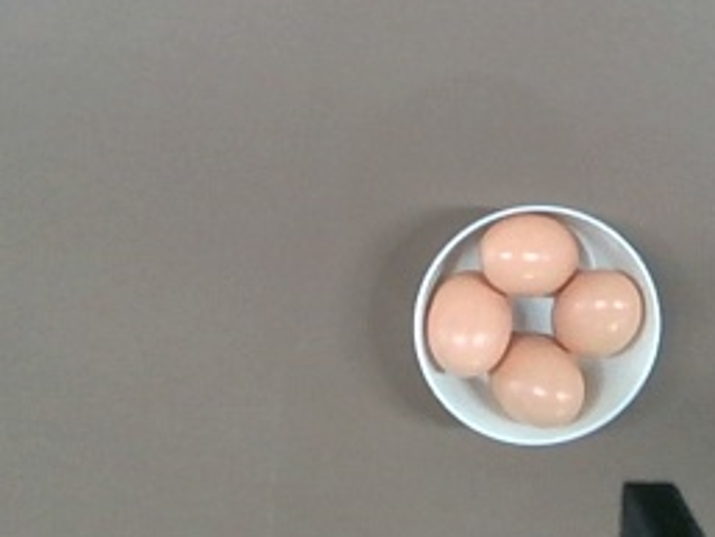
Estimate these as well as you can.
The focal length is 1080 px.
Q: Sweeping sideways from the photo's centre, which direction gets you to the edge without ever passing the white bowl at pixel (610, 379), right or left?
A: left
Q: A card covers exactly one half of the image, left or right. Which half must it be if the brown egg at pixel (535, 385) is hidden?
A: right
